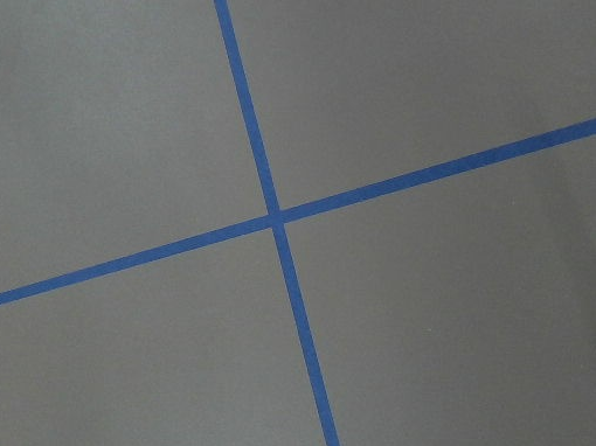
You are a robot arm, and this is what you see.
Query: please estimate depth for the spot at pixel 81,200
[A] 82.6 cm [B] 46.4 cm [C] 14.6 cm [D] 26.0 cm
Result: [B] 46.4 cm
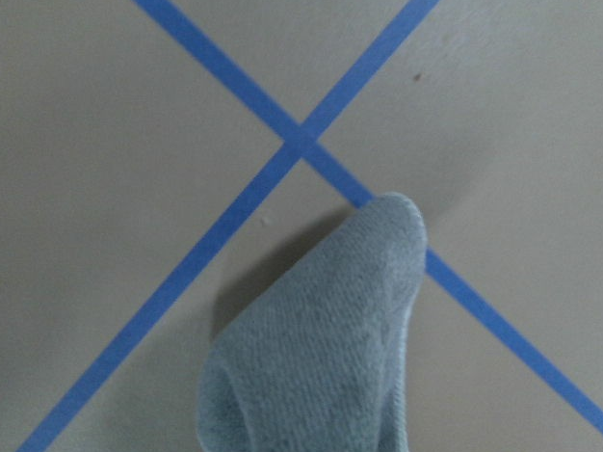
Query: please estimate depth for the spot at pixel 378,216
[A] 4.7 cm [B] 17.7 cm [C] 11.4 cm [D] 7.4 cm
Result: [B] 17.7 cm
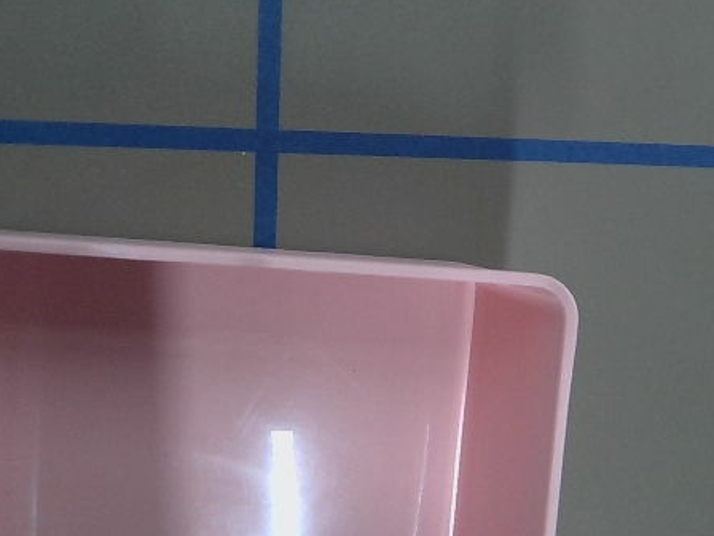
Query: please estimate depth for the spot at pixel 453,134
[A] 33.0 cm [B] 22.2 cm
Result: [A] 33.0 cm
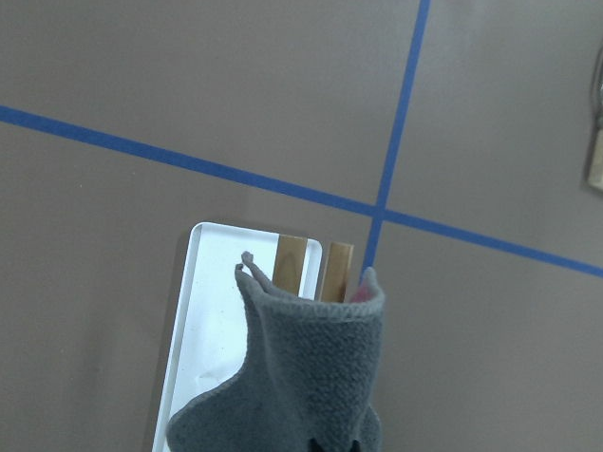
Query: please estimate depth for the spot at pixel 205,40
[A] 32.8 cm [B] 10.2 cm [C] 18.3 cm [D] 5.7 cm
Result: [A] 32.8 cm
